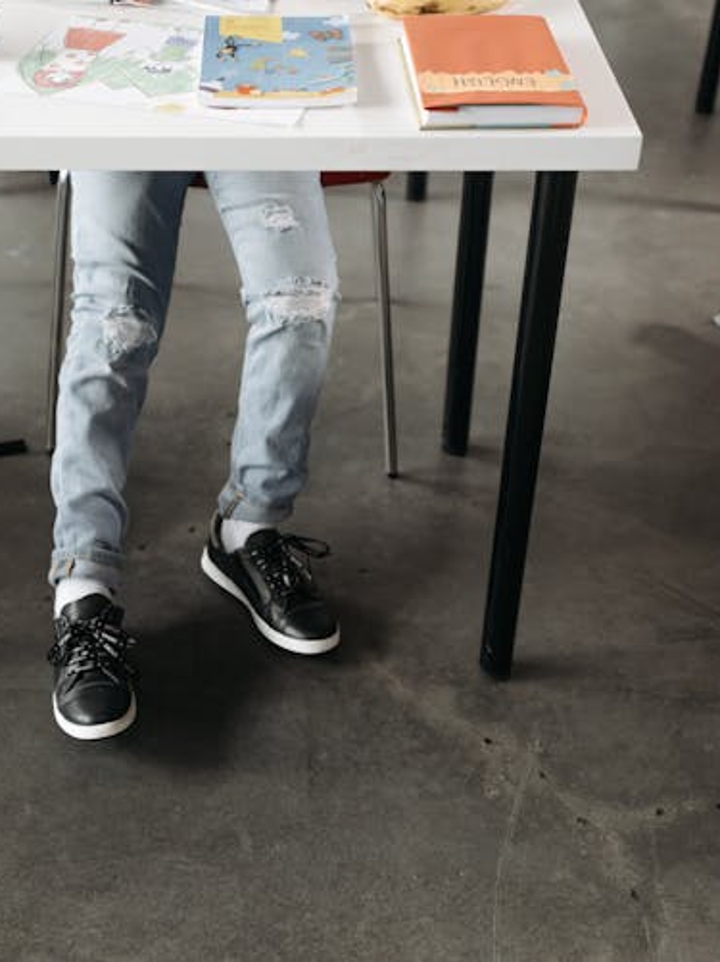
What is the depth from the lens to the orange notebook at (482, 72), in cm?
125.0
